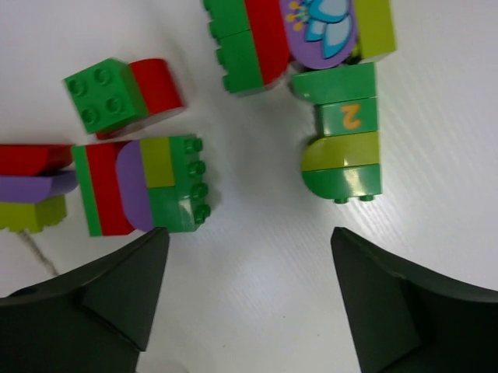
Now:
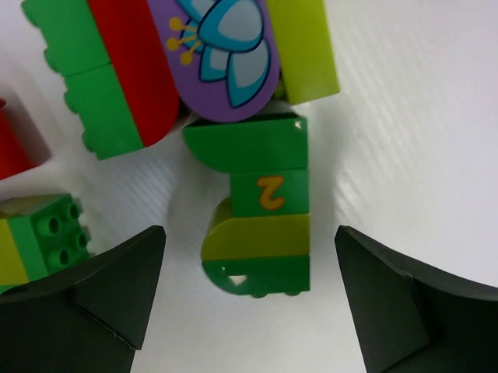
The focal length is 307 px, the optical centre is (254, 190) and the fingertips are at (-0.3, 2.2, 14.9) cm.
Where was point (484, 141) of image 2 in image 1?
out of view
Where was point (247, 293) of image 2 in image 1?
[333, 197]
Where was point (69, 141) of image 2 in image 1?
[201, 94]
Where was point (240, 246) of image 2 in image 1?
[329, 159]
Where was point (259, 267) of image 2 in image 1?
[342, 175]
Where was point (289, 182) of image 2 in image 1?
[364, 108]
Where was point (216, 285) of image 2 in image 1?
[311, 191]
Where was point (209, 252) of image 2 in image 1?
[306, 165]
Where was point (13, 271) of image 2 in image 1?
[165, 176]
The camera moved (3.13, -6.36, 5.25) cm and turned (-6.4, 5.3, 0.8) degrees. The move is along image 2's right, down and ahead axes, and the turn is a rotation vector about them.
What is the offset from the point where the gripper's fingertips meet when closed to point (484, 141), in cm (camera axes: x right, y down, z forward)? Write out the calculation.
Match in image 1: out of view, so can't triangulate
Depth by eye ≈ 14.7 cm
Right of the camera ≈ 11.2 cm
Down from the camera ≈ -2.4 cm
From the fingertips = (right, down, depth) − fingertips = (11.2, -2.4, 14.7) − (-0.3, 2.2, 14.9) = (11.5, -4.6, -0.2) cm
If I closed now, would that point be between the fingertips? no
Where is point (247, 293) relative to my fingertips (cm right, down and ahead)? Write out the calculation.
Match in image 1: (333, 197)
Lens distortion: small
Corrected for the turn = (333, 197) rotated by (6.4, -5.3, -0.8) degrees = (303, 162)
Disparity in y = 162 − 293 = -131 px
Pixels from centre = 162 − 190 = -28 px
Depth = (focal length × move down − pixels from centre × move ahead) ÷ disparity = (307 × (-6.36) − (-28) × 5.25) ÷ (-131) = (-1952.52 − (-147)) ÷ (-131) = -1805.52 ÷ (-131) = 13.8 cm
Right of the camera = (x − centre x) × depth ÷ focal length = (247 − 254) × 13.8 ÷ 307 = -0.3 cm
Down from the camera = (y − centre y) × depth ÷ focal length = (293 − 190) × 13.8 ÷ 307 = 4.6 cm
From the fingertips = (right, down, depth) − fingertips = (-0.3, 4.6, 13.8) − (-0.3, 2.2, 14.9) = (0.0, 2.4, -1.1) cm
If I closed now, would that point be between the fingertips? maybe
